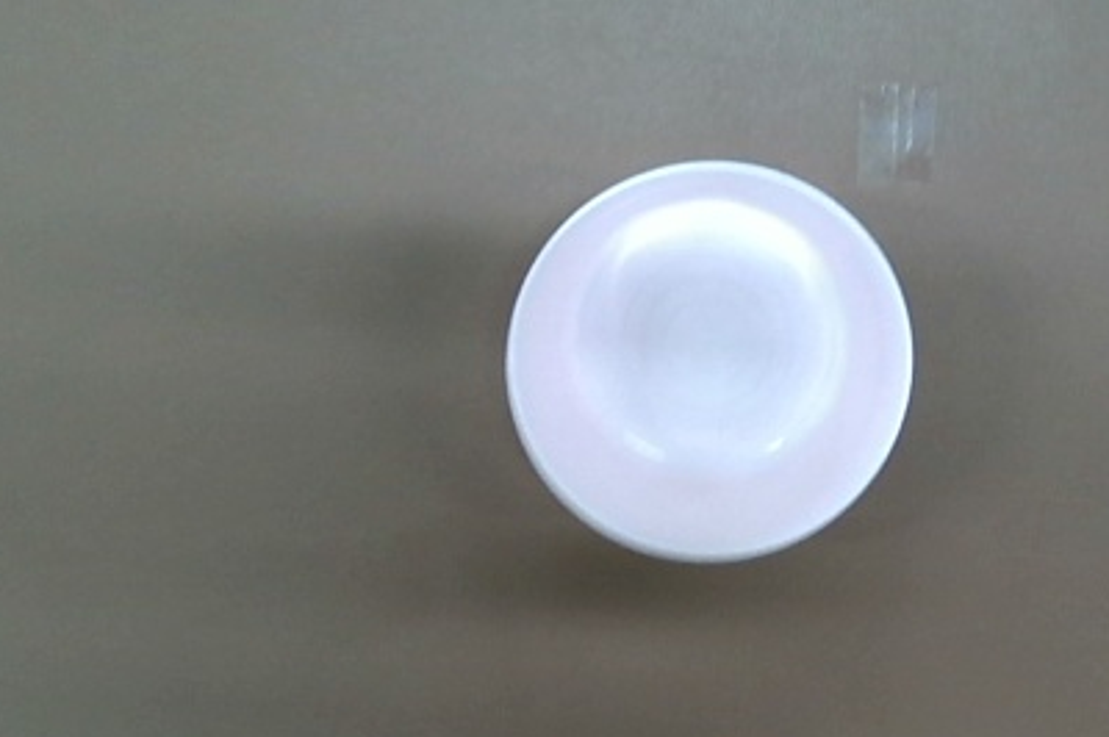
is the white bowl thinner than 80 mm across
(Y/N)
N.

Need depth of the white bowl from the camera. Use mm.
352 mm.

